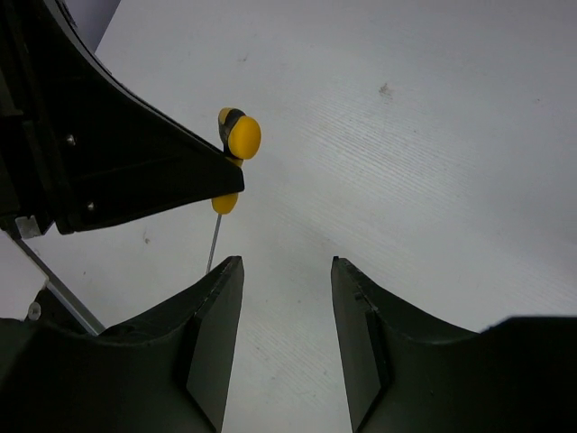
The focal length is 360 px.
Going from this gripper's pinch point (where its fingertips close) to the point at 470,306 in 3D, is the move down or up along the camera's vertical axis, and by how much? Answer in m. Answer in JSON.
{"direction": "down", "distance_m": 0.063}

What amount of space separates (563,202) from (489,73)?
14.1 cm

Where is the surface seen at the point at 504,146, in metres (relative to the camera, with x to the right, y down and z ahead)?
(0.206, -0.064, 0.330)

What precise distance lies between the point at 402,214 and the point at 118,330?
0.324m

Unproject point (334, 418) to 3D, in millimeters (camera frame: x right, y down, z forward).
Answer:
(49, 205, 355)

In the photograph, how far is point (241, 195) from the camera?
1.425 ft

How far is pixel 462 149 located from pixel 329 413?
11.61 inches

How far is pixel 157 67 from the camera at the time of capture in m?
0.523

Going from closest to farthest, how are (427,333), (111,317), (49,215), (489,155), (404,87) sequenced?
(427,333)
(49,215)
(489,155)
(404,87)
(111,317)

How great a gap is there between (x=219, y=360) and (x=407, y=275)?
27.8cm

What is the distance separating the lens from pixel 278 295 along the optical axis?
0.397 m

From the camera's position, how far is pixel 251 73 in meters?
0.455

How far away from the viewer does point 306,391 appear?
370mm

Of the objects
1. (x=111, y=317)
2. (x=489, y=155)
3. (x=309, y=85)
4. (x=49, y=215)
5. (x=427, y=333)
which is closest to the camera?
(x=427, y=333)

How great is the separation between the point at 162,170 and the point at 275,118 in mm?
283

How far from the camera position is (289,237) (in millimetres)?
402

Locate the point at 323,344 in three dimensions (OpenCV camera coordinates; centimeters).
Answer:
(4.0, 13.5, 37.0)

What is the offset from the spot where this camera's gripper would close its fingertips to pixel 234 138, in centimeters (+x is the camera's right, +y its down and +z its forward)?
(-2.4, -5.7, 2.0)

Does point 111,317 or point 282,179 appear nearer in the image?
point 282,179

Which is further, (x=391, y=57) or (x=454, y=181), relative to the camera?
(x=391, y=57)

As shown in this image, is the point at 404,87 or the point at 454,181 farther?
the point at 404,87

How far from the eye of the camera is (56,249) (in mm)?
553

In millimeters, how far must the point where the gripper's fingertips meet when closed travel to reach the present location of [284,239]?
255

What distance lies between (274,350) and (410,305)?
32.9 centimetres

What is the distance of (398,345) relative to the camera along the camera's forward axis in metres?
0.061

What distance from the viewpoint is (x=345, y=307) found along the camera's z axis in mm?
116

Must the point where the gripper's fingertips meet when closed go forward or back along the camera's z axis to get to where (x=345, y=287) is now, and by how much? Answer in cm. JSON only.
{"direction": "back", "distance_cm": 3.4}
